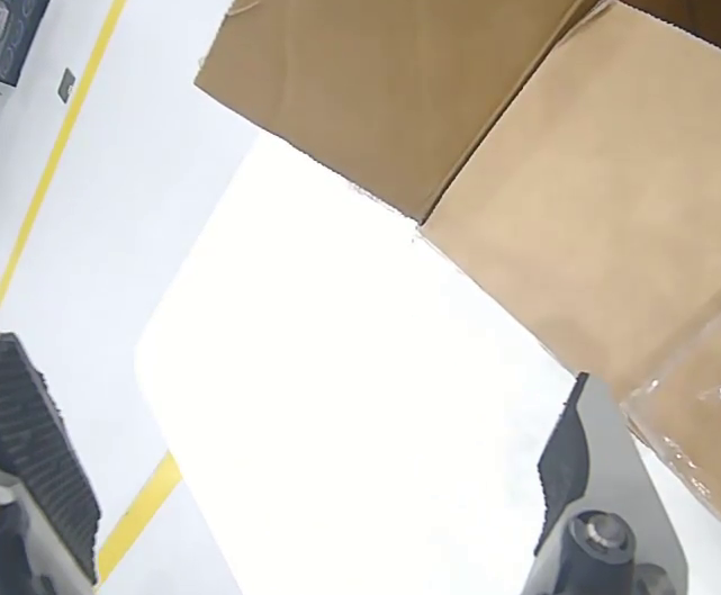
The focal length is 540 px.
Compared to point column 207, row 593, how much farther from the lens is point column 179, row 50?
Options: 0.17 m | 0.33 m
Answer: 0.33 m
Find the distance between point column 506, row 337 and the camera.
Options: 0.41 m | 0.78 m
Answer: 0.41 m
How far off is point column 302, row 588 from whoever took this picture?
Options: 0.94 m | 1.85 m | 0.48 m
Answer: 0.48 m
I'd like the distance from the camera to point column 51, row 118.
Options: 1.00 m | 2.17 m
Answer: 2.17 m
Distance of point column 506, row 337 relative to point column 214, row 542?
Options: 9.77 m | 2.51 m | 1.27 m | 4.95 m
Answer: 1.27 m
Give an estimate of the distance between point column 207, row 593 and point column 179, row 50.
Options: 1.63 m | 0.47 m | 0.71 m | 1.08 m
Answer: 1.63 m
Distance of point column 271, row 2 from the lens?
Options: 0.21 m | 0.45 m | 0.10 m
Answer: 0.21 m
